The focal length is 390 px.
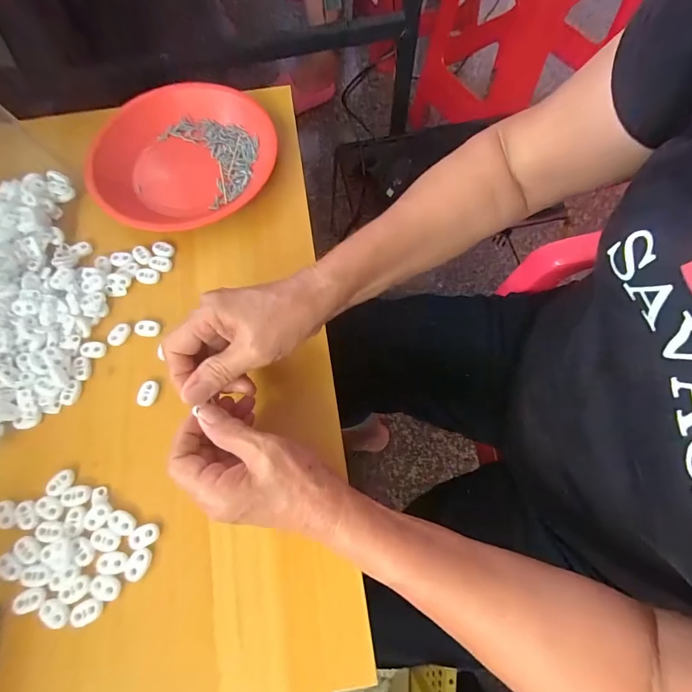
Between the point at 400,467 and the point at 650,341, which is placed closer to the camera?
the point at 650,341

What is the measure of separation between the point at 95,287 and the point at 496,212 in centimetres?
37.2

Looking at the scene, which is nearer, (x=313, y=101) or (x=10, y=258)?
(x=10, y=258)

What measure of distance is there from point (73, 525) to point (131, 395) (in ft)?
0.352

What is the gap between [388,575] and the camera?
9.88 inches

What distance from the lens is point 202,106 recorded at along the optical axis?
0.445m

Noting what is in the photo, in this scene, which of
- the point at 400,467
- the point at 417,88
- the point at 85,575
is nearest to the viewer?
the point at 85,575

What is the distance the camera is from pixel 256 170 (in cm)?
41.8

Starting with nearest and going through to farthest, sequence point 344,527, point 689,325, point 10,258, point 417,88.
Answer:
point 689,325 < point 344,527 < point 10,258 < point 417,88

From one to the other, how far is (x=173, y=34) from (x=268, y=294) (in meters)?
1.004

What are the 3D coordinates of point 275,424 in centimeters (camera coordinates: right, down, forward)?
(-6.3, 7.1, 35.2)

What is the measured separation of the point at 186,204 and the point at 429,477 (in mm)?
681

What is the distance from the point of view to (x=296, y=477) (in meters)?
0.255

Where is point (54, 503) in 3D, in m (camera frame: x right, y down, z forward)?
(-0.232, 0.125, 0.311)

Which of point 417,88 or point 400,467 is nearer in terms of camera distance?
point 400,467

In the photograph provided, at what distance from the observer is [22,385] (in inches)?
13.19

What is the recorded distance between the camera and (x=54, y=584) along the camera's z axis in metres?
0.291

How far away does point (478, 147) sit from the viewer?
330 millimetres

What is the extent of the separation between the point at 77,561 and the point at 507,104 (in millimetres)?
1479

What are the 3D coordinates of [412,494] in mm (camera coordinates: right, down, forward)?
(138, 306, 804)

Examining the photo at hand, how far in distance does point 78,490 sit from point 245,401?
6.10 inches

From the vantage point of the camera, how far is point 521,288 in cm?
49.0

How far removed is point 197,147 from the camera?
445mm
